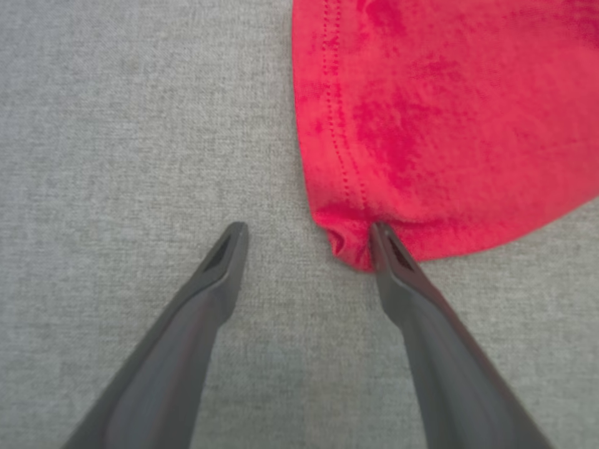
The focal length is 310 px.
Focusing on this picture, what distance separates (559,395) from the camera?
0.323 ft

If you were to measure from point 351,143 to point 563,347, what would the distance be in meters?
0.098

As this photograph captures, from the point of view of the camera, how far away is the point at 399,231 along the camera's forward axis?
10.1cm

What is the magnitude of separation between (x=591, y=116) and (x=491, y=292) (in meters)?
0.062

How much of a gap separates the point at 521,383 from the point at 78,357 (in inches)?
5.63

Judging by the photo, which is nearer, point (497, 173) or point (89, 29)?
point (497, 173)

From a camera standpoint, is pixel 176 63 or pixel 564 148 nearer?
pixel 564 148

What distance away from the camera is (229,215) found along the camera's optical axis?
0.334 feet

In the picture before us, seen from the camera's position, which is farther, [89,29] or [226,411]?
[89,29]

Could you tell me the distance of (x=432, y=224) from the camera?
9.9cm

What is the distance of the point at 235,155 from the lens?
106 millimetres

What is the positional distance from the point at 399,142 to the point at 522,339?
77mm

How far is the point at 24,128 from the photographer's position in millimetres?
107

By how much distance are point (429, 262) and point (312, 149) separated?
2.16 inches

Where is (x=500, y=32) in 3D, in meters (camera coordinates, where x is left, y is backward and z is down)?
(-0.064, -0.093, -0.061)

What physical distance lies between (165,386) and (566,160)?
12.5 centimetres

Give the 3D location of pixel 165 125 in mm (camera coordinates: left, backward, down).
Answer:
(48, -108, -36)

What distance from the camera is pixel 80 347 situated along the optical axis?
0.313 feet

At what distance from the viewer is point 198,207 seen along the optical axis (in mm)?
102

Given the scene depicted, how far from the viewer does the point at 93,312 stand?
96 mm

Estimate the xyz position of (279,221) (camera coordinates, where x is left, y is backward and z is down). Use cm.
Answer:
(0.7, -10.2, -0.1)
